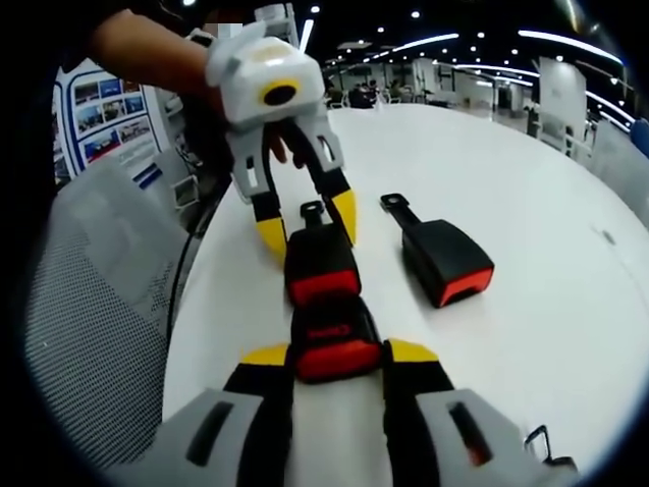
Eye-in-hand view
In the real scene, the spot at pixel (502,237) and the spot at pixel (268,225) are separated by 230 millimetres, point to point.
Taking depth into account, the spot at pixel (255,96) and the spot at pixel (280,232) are 108 millimetres apart.
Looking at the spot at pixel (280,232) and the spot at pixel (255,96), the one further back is the spot at pixel (280,232).
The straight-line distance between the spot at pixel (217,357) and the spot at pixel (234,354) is 16 millimetres.
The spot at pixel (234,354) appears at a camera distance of 132 millimetres.
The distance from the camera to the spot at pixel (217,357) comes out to 130 millimetres.
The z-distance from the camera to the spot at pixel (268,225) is 172 millimetres.
